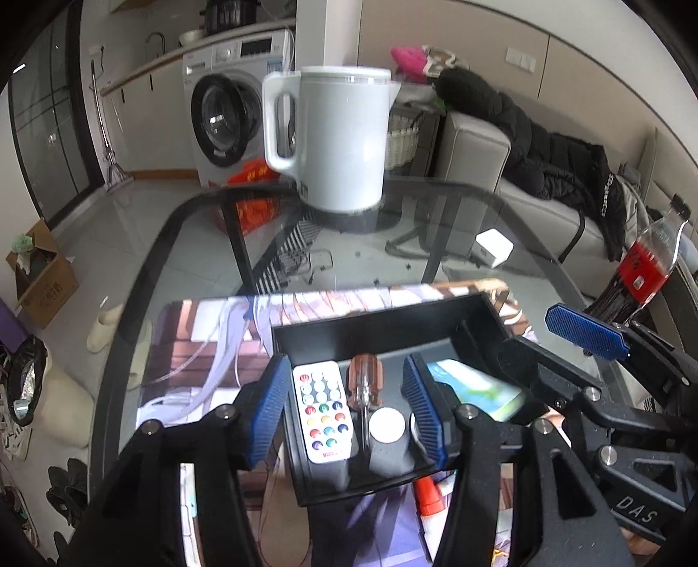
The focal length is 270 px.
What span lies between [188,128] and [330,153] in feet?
4.779

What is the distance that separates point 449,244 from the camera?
37.3 cm

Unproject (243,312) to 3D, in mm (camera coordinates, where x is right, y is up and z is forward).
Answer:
(-110, -24, 269)

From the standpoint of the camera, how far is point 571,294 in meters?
0.324

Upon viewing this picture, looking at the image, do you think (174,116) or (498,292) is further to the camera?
(174,116)

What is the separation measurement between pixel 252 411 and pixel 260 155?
49.43 inches

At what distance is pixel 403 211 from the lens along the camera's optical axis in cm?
42.4

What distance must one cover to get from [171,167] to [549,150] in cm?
219.0

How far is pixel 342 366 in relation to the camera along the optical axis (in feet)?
0.760

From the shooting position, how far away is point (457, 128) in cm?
65.7

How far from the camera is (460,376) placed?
16.5cm

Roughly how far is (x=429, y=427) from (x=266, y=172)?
1.012 meters

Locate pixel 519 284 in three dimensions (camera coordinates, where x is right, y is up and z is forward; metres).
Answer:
(0.246, 0.008, 0.327)

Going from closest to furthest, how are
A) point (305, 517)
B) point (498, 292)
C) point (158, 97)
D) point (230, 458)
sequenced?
point (230, 458) → point (305, 517) → point (498, 292) → point (158, 97)

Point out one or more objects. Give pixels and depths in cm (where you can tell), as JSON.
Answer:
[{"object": "printed mat", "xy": [205, 345], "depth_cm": 23.9}, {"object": "white remote", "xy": [323, 412], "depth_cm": 19.9}, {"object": "small white round disc", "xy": [386, 426], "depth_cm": 19.5}, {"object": "glass table", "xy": [441, 210]}, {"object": "dark cola bottle", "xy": [641, 262]}, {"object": "screwdriver", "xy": [366, 391], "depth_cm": 19.9}]

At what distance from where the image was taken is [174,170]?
56.68 inches

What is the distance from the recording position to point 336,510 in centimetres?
15.1

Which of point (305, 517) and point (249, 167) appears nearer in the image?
point (305, 517)
